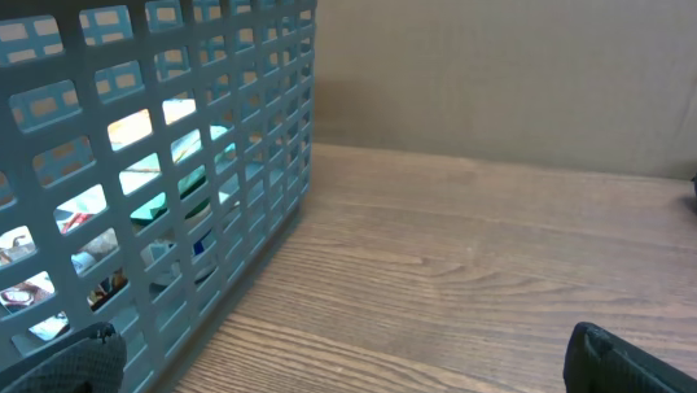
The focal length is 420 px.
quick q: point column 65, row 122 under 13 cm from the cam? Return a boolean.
False
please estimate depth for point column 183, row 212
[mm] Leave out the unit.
255
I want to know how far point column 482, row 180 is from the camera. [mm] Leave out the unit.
577
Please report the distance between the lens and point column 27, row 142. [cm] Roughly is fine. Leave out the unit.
16
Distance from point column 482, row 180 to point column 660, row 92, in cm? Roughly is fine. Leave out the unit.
24
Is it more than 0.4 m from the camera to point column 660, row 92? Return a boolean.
True
